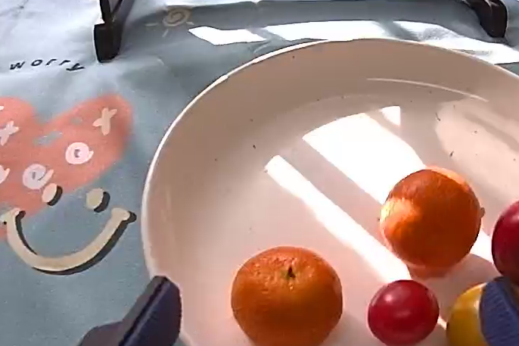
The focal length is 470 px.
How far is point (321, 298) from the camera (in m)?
0.173
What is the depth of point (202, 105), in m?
0.253
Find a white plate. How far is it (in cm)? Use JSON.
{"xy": [207, 147], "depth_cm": 24.8}
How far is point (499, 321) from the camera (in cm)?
10.2
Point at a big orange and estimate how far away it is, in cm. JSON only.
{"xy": [430, 216], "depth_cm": 18.9}
